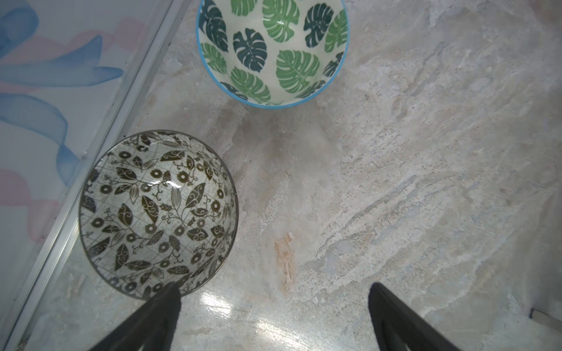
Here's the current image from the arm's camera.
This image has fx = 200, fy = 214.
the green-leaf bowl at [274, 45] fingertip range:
21.1 cm
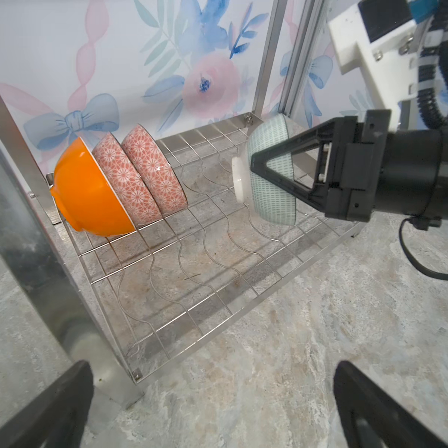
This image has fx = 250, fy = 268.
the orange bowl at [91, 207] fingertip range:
22.6 cm
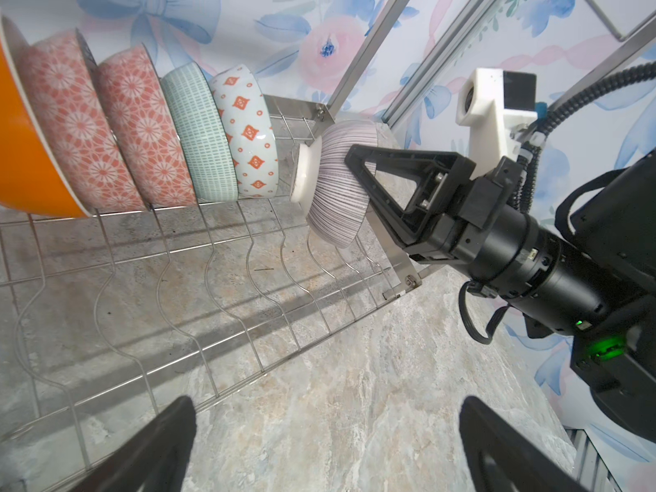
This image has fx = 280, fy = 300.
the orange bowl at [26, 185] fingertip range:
20.3 cm
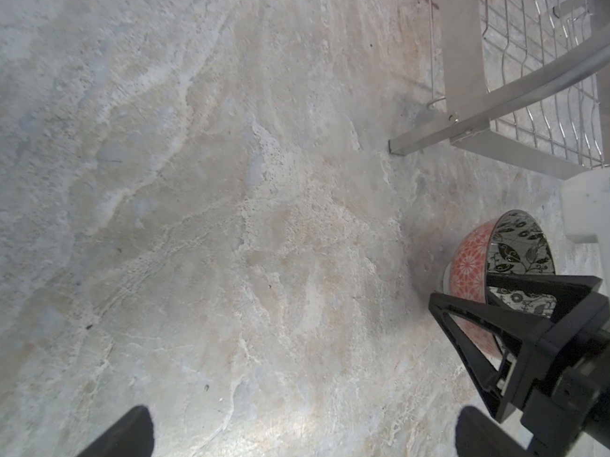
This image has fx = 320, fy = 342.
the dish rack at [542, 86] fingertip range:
19.8 cm
